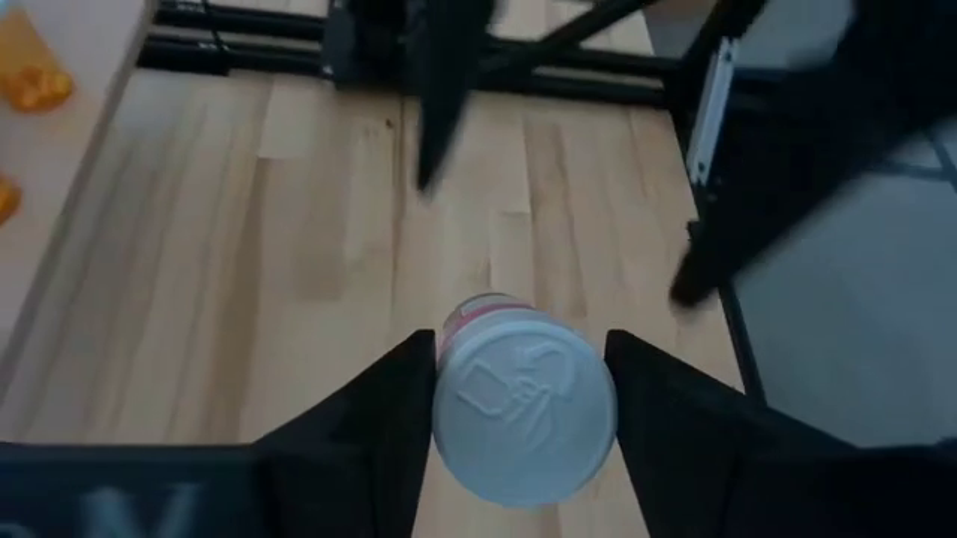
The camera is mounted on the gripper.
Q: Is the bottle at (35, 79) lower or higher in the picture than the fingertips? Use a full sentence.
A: In the picture, the bottle at (35, 79) appears higher than the fingertips.
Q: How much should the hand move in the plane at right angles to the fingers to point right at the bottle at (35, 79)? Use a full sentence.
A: In the plane perpendicular to the gripper's axis, the tool must move to align with the bottle at (35, 79) by 280 millimetres to the left and 66 millimetres up.
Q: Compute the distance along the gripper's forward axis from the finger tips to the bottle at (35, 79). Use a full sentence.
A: For the fingertips to be even with the bottle at (35, 79), the arm must advance 214 millimetres.
